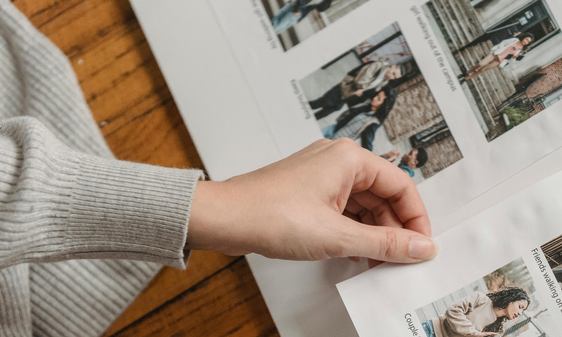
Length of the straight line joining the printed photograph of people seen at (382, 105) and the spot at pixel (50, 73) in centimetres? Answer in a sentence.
A string stretched from the printed photograph of people seen at (382, 105) to the spot at pixel (50, 73) would measure 23.8 cm.
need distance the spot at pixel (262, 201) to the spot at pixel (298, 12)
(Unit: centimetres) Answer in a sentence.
The spot at pixel (262, 201) and the spot at pixel (298, 12) are 14.6 cm apart.
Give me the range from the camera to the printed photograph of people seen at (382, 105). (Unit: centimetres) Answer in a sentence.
The printed photograph of people seen at (382, 105) lies at roughly 32.6 cm from the camera.
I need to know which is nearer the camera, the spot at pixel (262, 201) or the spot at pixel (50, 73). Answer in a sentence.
Of the spot at pixel (262, 201) and the spot at pixel (50, 73), the lower depth value goes to the spot at pixel (262, 201).
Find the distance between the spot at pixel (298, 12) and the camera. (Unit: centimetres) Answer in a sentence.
Seen from the camera, the spot at pixel (298, 12) lies at a depth of 33.6 cm.
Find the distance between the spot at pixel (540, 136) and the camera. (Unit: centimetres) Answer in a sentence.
The spot at pixel (540, 136) has a depth from the camera of 31.0 cm.
